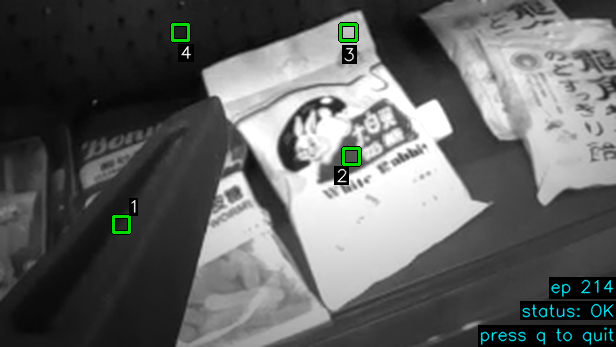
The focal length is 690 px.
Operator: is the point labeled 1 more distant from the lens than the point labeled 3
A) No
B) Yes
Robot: A) No
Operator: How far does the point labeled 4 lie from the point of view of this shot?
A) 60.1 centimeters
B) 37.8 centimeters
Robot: A) 60.1 centimeters
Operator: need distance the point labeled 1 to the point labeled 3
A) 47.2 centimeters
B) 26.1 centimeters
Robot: A) 47.2 centimeters
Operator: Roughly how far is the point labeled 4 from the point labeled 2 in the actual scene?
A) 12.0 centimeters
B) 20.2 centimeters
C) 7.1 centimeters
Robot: B) 20.2 centimeters
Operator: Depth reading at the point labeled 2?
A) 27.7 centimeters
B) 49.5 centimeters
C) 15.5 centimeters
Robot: B) 49.5 centimeters
